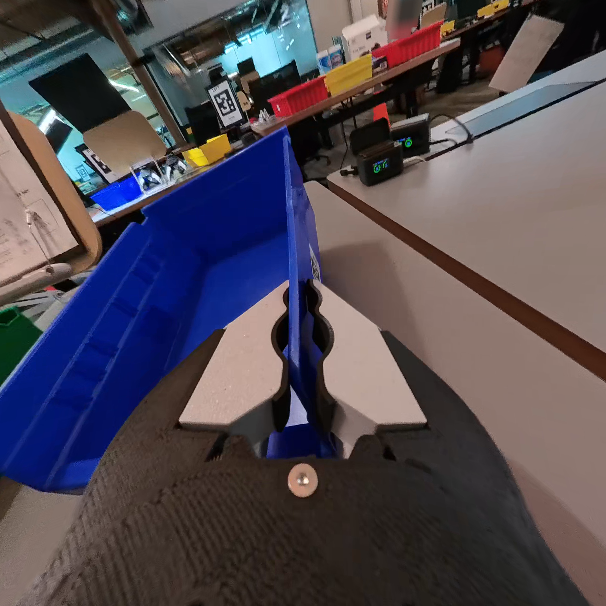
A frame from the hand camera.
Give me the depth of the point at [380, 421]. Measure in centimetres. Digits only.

6.4

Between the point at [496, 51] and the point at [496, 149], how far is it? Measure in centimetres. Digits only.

527.9

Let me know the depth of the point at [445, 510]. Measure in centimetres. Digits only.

4.6

